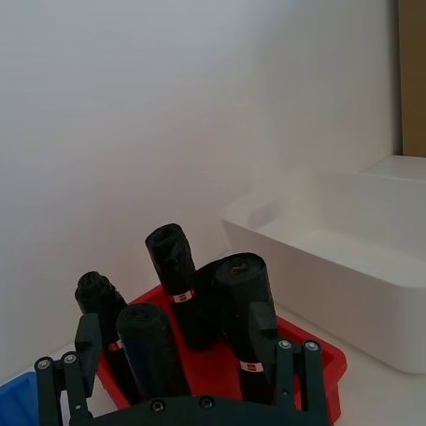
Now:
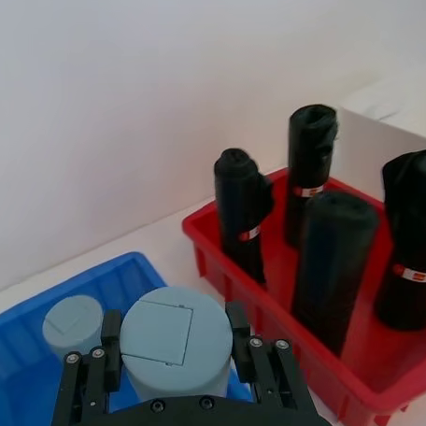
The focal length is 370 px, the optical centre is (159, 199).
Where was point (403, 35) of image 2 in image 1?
[284, 146]
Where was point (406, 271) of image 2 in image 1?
[241, 363]
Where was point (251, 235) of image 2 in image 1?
[119, 345]
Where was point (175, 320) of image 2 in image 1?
out of view
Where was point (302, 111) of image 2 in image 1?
[155, 233]
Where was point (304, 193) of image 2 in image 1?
[175, 300]
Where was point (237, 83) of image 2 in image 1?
[133, 208]
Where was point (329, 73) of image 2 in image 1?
[222, 186]
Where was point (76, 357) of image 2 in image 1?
on the gripper
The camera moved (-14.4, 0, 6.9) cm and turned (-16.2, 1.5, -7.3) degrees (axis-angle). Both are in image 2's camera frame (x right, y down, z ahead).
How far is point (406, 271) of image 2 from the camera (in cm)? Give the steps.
Same point in image 1: (241, 363)
Lens distortion: small
Corrected for the turn = (241, 363) rotated by (16.2, -1.5, 7.3) degrees = (211, 256)
Disparity in x = 211 − 406 = -195 px
Pixels from centre = 211 − 159 = 52 px
Depth = (focal length × move right − pixels from centre × move ahead) ÷ disparity = (370 × (-14.4) − 52 × 6.9) ÷ (-195) = (-5328 − 358.8) ÷ (-195) = -5686.8 ÷ (-195) = 29.2 cm
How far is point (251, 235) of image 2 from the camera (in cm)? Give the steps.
Same point in image 1: (119, 345)
Lens distortion: small
Corrected for the turn = (119, 345) rotated by (16.2, -1.5, 7.3) degrees = (101, 228)
Disparity in x = 101 − 251 = -150 px
Pixels from centre = 101 − 159 = -58 px
Depth = (focal length × move right − pixels from centre × move ahead) ÷ disparity = (370 × (-14.4) − (-58) × 6.9) ÷ (-150) = (-5328 − (-400.2)) ÷ (-150) = -4927.8 ÷ (-150) = 32.9 cm
